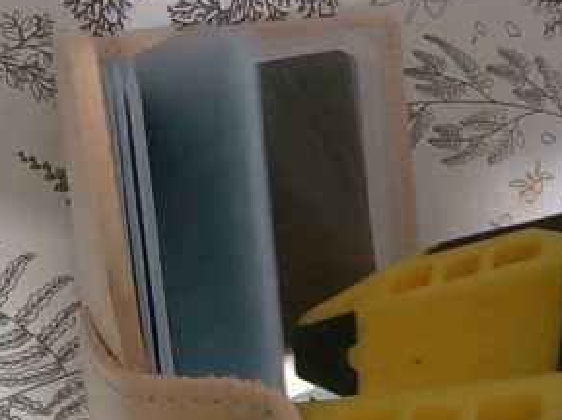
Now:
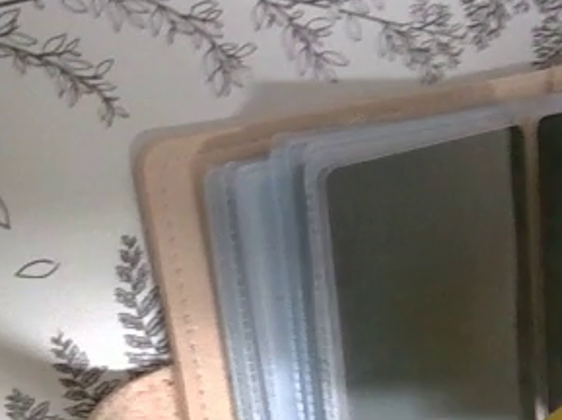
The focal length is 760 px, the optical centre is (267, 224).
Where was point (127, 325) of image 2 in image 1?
out of view
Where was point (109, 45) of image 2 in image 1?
out of view
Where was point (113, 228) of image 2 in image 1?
out of view
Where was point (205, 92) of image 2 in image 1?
out of view
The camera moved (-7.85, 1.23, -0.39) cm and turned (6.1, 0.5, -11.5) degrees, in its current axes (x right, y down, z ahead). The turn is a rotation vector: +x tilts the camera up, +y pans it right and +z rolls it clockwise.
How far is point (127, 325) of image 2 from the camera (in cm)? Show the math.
Match in image 1: out of view, so can't triangulate
Estimated depth ≈ 13.9 cm
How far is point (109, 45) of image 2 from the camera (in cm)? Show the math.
Match in image 1: out of view, so can't triangulate
Estimated depth ≈ 13.0 cm
